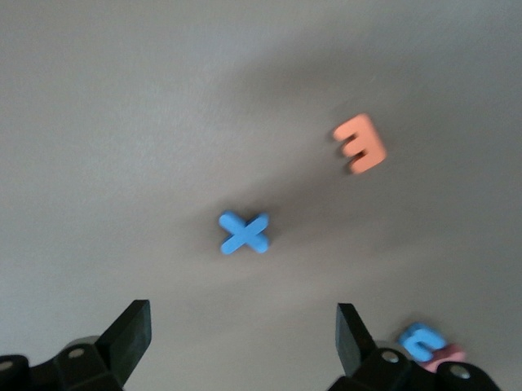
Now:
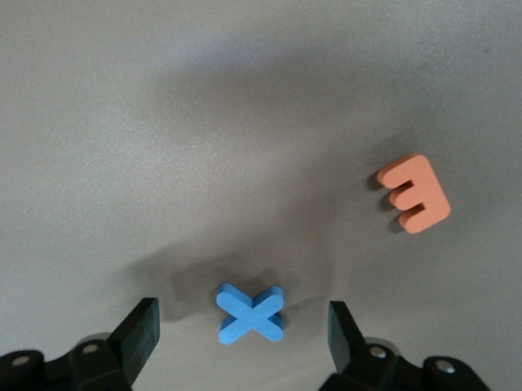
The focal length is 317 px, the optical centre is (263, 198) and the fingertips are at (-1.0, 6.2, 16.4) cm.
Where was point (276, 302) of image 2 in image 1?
[262, 223]
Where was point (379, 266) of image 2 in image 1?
[336, 199]
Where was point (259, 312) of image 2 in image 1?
[250, 230]
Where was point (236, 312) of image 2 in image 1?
[234, 230]
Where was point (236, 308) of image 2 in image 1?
[233, 227]
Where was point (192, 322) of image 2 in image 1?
[201, 239]
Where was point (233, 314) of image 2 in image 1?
[231, 231]
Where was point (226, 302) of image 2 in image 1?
[226, 223]
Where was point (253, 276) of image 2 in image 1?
[246, 205]
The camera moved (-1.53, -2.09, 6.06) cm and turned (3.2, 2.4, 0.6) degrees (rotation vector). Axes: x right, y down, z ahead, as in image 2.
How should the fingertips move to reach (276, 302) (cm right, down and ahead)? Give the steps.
Match in image 1: (262, 223)
Lens distortion: small
Without the rotation = (262, 223) rotated by (-3.2, -2.4, -0.6) degrees = (249, 241)
Disparity in y = 241 - 302 = -61 px
Pixels from centre = 241 - 198 = 43 px
Depth = (focal length * move down - pixels from centre * move ahead) / disparity = (317 * (-2.09) - 43 * 6.06) / (-61) = (-662.53 - 260.58) / (-61) = -923.11 / (-61) = 15.1 cm
Right of the camera = (x - centre x) * depth / focal length = (276 - 263) * 15.1 / 317 = 0.6 cm
Down from the camera = (y - centre y) * depth / focal length = (302 - 198) * 15.1 / 317 = 5.0 cm
Offset = (right, down, depth) - fingertips = (0.6, 5.0, 15.1) - (-1.0, 6.2, 16.4) = (1.6, -1.2, -1.3) cm
Is that point where the fingertips would close? maybe
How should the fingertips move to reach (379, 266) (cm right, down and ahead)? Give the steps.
Match in image 1: (336, 199)
Lens distortion: small
Without the rotation = (336, 199) rotated by (-3.2, -2.4, -0.6) degrees = (322, 216)
Disparity in x = 322 - 379 = -57 px
Pixels from centre = 322 - 263 = 59 px
Depth = (focal length * move right - pixels from centre * move ahead) / disparity = (317 * (-1.53) - 59 * 6.06) / (-57) = (-485.01 - 357.54) / (-57) = -842.55 / (-57) = 14.8 cm
Right of the camera = (x - centre x) * depth / focal length = (379 - 263) * 14.8 / 317 = 5.4 cm
Down from the camera = (y - centre y) * depth / focal length = (266 - 198) * 14.8 / 317 = 3.2 cm
Offset = (right, down, depth) - fingertips = (5.4, 3.2, 14.8) - (-1.0, 6.2, 16.4) = (6.4, -3.0, -1.6) cm
Is that point where the fingertips would close? no
